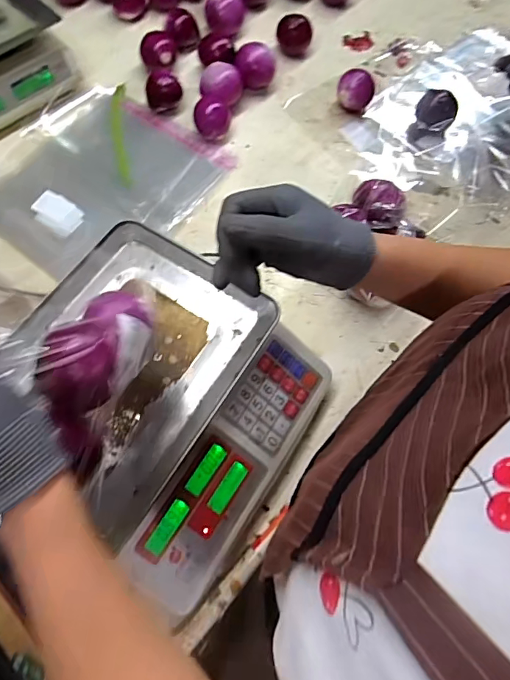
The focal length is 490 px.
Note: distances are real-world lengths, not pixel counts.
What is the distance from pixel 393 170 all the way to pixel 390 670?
0.73 meters

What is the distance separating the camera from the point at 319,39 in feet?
2.79

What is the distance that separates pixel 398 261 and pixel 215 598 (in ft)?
1.28

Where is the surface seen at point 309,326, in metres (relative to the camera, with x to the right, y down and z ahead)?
(0.074, -0.019, 0.670)

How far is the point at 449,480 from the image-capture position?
0.23m

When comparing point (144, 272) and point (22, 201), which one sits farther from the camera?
point (22, 201)

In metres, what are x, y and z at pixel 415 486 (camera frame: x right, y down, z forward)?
(0.074, 0.067, 0.233)

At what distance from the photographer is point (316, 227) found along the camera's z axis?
0.33 m

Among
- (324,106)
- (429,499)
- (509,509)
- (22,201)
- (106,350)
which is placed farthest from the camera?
(324,106)

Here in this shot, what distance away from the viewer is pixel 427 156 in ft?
2.54

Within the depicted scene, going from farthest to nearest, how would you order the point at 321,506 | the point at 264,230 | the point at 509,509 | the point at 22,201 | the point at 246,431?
1. the point at 22,201
2. the point at 246,431
3. the point at 264,230
4. the point at 321,506
5. the point at 509,509

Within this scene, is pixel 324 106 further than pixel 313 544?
Yes

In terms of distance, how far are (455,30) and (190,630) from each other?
105.2 centimetres

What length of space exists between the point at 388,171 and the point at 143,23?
0.57 metres

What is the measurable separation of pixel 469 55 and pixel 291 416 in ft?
2.45

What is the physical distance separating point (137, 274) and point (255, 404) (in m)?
0.21

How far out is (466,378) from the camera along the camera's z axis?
26.7 centimetres

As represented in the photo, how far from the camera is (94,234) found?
0.71 metres

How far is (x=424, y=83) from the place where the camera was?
0.85 m

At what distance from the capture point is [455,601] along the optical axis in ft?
0.62

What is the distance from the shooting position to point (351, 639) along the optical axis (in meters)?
0.21

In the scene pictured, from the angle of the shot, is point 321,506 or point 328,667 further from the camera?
point 321,506

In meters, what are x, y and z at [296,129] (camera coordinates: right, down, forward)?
(0.069, -0.357, 0.804)
